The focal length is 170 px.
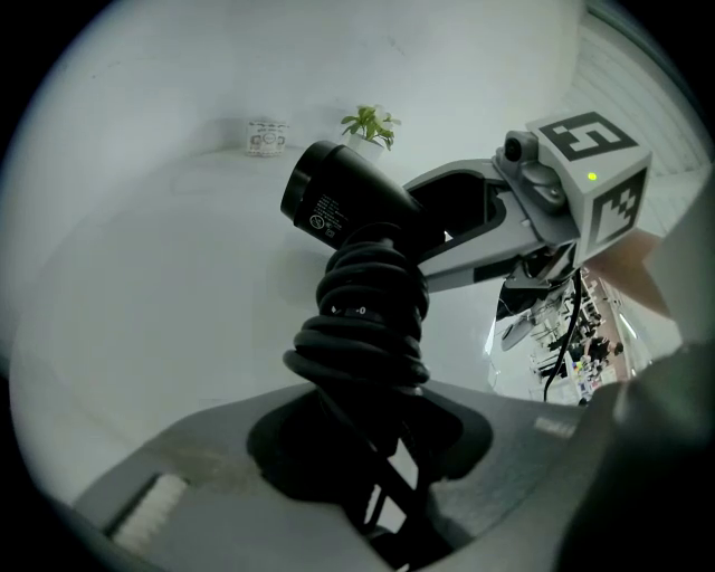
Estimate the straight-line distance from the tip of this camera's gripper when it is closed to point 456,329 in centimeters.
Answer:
14.3

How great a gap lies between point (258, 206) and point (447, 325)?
271 mm

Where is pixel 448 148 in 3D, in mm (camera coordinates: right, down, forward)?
(386, -630, 569)

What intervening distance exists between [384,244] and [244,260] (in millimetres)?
122

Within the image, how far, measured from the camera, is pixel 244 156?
0.212 m

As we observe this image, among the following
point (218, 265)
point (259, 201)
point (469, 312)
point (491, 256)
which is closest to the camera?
point (491, 256)

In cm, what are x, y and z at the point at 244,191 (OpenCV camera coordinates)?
(-15.0, -12.6, 17.3)

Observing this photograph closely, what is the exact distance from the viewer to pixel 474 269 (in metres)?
0.090

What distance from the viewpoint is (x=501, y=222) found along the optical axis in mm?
81

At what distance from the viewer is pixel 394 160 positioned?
0.480 m

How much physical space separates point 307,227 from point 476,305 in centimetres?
27.2

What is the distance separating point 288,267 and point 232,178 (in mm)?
178

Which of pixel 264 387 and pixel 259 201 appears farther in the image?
pixel 259 201

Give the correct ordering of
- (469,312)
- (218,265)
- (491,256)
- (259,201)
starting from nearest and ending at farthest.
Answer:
(491,256) < (218,265) < (259,201) < (469,312)

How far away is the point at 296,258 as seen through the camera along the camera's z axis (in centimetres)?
15.8

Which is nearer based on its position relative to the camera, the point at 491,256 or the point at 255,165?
the point at 491,256

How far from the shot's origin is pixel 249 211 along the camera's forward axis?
0.527ft

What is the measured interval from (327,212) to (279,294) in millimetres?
78

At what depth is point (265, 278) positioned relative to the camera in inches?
5.21

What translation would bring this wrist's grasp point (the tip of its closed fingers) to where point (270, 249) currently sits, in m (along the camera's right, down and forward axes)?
(-0.095, -0.092, 0.039)

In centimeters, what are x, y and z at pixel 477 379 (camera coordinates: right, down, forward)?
(14.2, 11.0, 16.8)

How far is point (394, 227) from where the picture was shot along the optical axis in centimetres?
11.6

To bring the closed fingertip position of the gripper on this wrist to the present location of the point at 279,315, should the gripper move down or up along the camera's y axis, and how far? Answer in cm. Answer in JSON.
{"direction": "up", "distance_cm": 3.3}

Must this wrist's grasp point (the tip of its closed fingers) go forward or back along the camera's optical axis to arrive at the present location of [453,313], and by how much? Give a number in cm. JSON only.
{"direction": "forward", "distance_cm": 9.9}

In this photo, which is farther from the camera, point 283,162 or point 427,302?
point 283,162

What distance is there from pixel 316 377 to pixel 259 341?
0.196 feet

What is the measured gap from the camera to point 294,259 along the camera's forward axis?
155 mm
